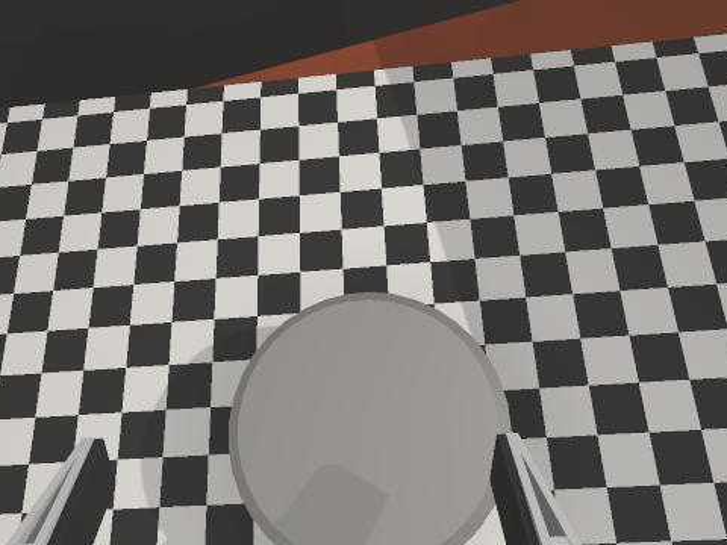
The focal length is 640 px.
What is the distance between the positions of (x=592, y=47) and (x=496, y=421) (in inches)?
6.82

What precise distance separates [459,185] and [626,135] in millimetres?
69

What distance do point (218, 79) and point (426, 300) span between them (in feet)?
2.040

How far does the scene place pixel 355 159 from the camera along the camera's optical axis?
0.262 m

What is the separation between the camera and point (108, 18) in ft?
2.143

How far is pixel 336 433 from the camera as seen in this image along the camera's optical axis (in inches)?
7.41

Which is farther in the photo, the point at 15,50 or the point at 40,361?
the point at 15,50

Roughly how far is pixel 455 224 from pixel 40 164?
0.592 feet

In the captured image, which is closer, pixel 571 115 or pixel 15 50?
pixel 571 115

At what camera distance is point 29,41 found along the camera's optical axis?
2.146 ft

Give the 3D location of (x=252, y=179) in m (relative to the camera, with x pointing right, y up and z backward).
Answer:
(-0.046, 0.038, -0.263)

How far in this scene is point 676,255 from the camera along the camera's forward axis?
0.235m

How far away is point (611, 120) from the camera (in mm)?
258

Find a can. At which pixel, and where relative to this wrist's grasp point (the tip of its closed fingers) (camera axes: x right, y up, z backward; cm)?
[367, 426], offset (1.6, -0.1, -3.8)

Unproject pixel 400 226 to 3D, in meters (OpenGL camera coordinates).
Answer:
(0.014, 0.018, -0.249)

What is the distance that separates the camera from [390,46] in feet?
0.927

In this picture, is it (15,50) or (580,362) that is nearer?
(580,362)

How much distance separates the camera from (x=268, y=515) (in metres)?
0.182
